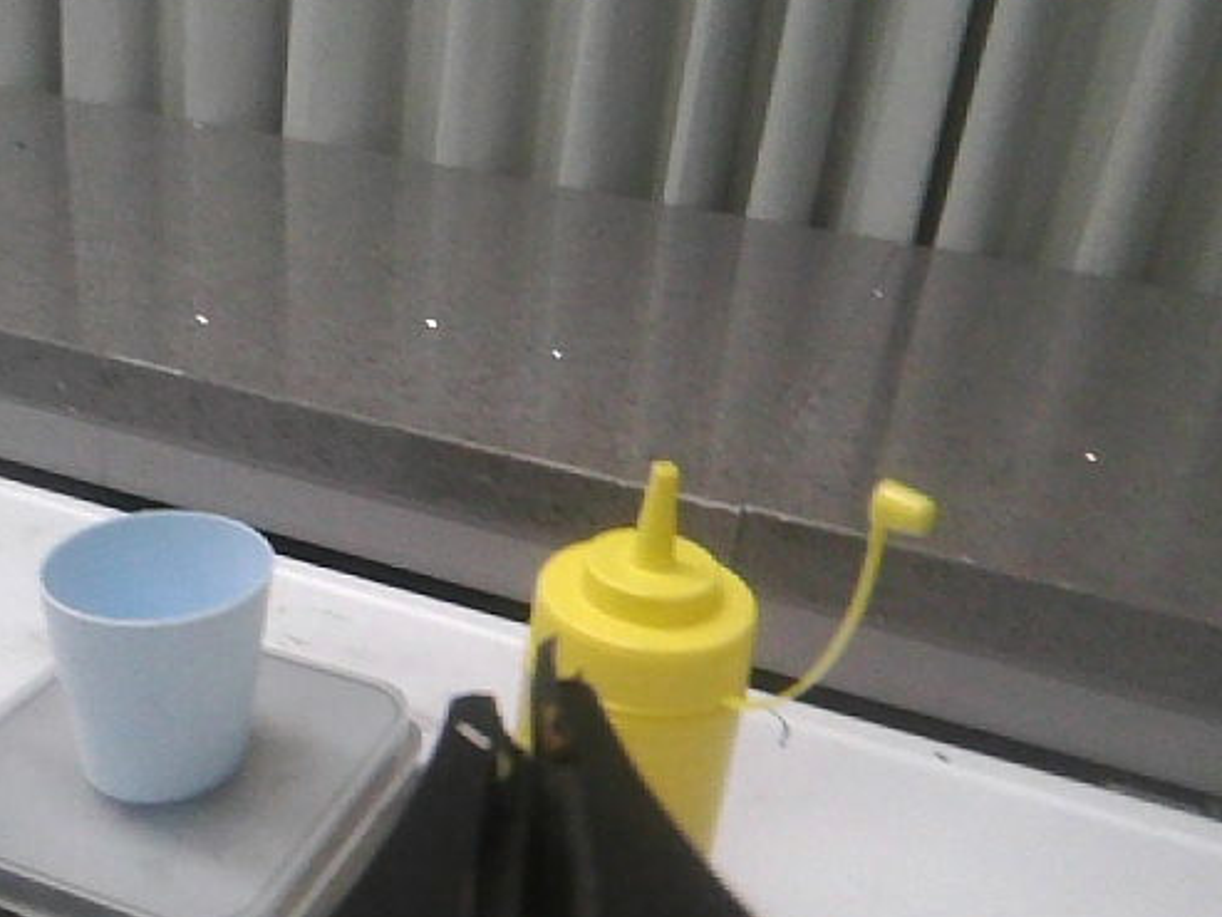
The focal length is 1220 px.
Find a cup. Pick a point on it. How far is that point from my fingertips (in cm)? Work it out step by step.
Where the fingertips would meet: pixel (534, 785), depth ≈ 11.7 cm
Cup: pixel (159, 648), depth ≈ 38.2 cm
Forward = object depth - fingertip depth = 38.2 - 11.7 = 26.5 cm
Right of the fingertips ≈ -11.0 cm
Down from the fingertips ≈ 3.0 cm
Straight-line distance = √(forward² + right² + down²) = √(26.5² + (-11.0)² + 3.0²) = 28.8 cm
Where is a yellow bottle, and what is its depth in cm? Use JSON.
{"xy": [653, 672], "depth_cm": 31.2}
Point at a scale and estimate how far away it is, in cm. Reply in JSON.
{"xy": [92, 876], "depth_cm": 39.5}
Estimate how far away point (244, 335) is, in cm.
71.1
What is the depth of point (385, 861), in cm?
8.3
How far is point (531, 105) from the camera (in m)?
1.244
